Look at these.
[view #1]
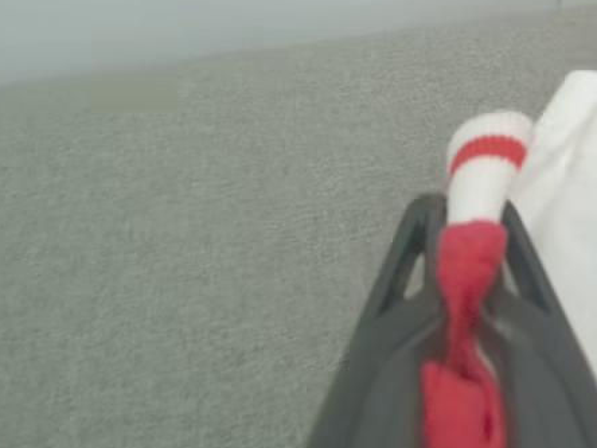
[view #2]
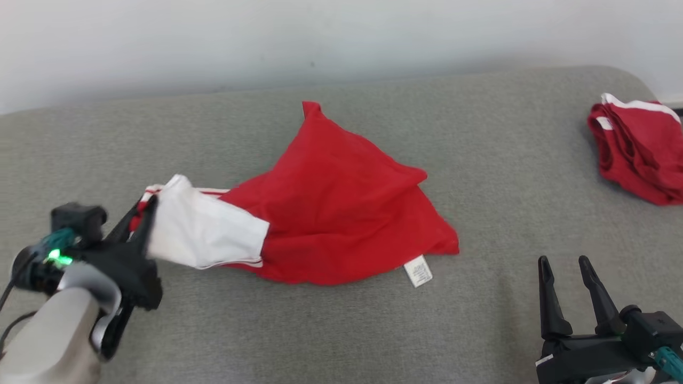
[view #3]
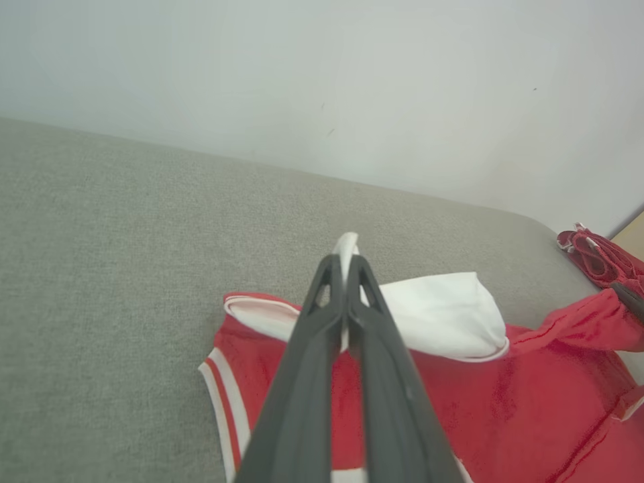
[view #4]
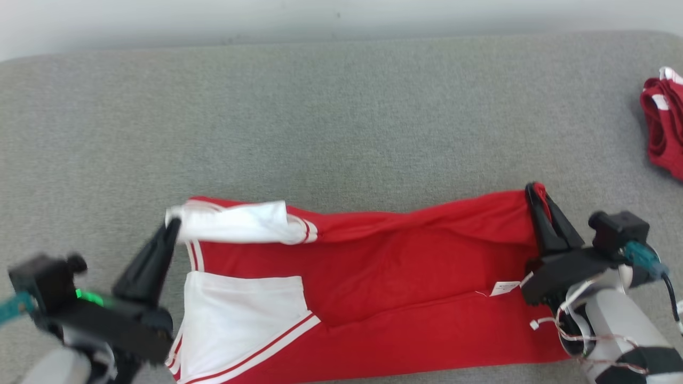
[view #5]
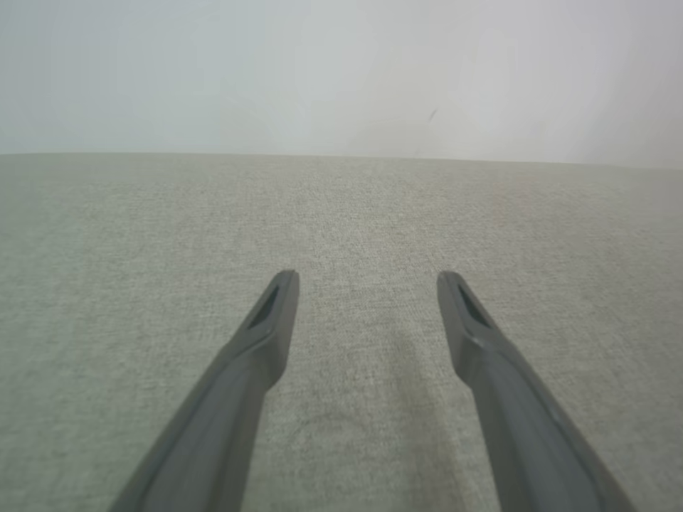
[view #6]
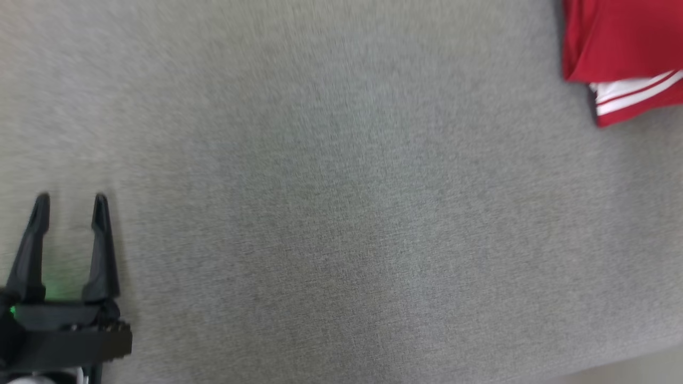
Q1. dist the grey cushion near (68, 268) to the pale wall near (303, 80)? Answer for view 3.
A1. Around 44.1 centimeters

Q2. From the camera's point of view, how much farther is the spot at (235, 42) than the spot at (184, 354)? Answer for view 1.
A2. Around 30.8 centimeters

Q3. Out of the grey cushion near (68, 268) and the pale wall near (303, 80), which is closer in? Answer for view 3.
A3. The grey cushion

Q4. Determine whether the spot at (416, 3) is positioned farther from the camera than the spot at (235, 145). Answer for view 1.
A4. Yes

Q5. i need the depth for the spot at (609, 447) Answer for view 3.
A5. Around 24.2 centimeters

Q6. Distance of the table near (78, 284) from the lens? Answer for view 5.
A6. Around 14.6 centimeters

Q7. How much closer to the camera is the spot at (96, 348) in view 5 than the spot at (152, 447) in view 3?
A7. 2.3 centimeters

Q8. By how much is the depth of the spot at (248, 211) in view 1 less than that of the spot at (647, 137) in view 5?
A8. 32.3 centimeters

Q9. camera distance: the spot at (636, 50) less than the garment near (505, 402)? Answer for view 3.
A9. No

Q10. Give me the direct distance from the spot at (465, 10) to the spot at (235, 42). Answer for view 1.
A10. Around 18.9 centimeters

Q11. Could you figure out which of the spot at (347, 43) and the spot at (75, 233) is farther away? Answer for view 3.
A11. The spot at (347, 43)

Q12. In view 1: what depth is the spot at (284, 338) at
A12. Around 21.7 centimeters

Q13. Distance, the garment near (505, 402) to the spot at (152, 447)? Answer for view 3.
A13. Around 24.5 centimeters

